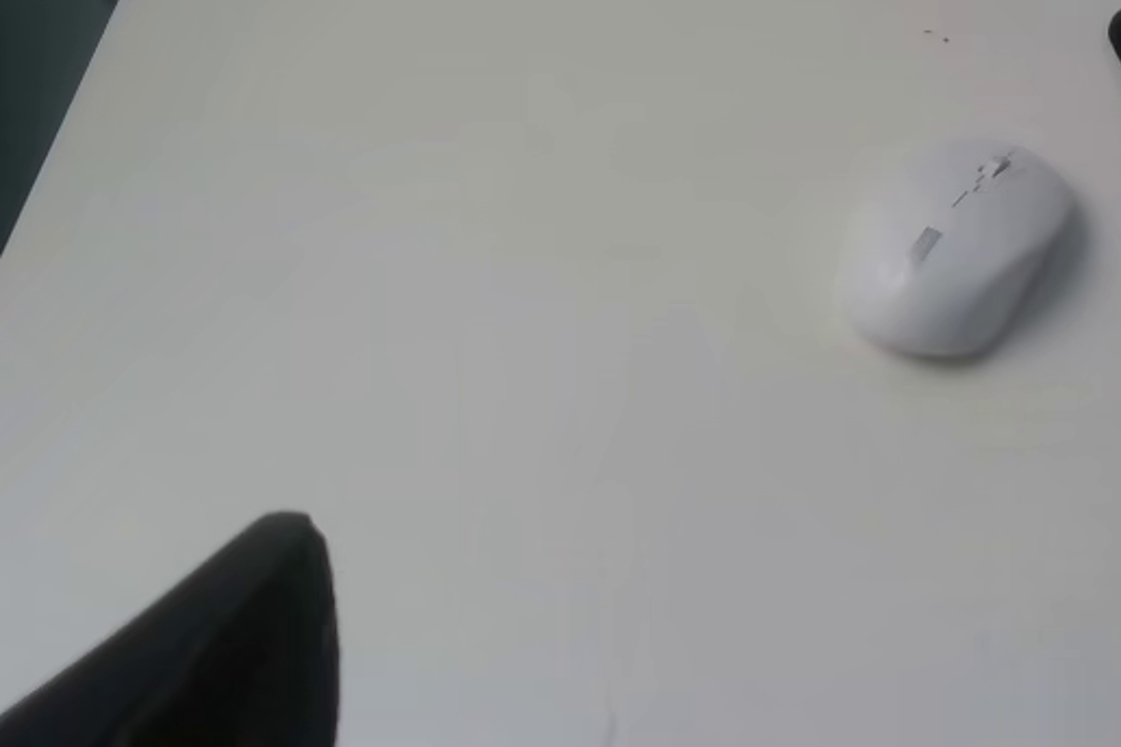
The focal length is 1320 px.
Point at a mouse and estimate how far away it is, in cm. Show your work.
Pixel: (956, 246)
Edges: (879, 203), (1028, 292)
Size in the image = sqrt((1028 - 879)^2 + (292 - 203)^2) = 174 px
True size: about 6.3 cm
Depth = focal length * true size / size in the image = 1320 * 6.3 / 174 = 47.8 cm
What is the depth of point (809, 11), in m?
0.567
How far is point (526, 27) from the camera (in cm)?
56.6
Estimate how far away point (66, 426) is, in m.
0.445
